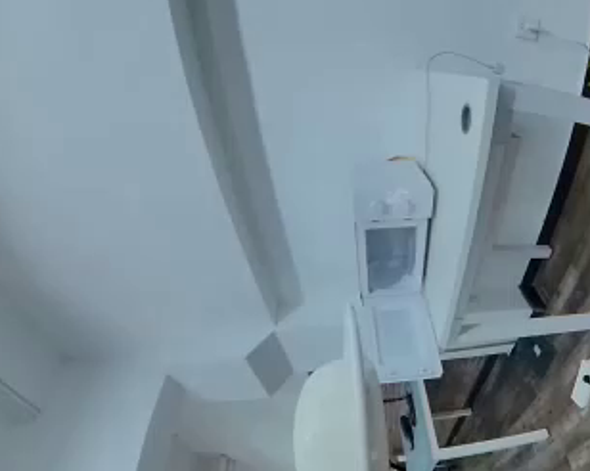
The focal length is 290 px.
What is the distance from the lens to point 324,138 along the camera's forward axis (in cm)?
113.1

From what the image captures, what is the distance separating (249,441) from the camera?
95.51 inches

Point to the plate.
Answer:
(349,412)

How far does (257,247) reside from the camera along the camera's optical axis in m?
1.408

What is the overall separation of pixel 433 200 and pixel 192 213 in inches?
34.18

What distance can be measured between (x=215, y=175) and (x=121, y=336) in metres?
1.181

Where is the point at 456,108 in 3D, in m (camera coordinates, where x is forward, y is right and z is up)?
(0.633, 0.353, 0.326)

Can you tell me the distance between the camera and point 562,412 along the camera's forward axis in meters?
0.830

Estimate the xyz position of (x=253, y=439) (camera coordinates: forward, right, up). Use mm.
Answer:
(2391, -512, -1885)

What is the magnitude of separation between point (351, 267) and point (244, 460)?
2895 millimetres

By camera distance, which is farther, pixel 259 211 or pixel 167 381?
pixel 167 381

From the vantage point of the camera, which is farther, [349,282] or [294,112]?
[349,282]

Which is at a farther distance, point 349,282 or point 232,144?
point 349,282

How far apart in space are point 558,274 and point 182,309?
189.3 centimetres

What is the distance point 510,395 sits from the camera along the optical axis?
1.359 metres

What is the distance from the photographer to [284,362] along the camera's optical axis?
5.069 ft

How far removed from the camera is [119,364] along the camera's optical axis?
65.32 inches

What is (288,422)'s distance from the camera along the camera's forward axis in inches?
83.09
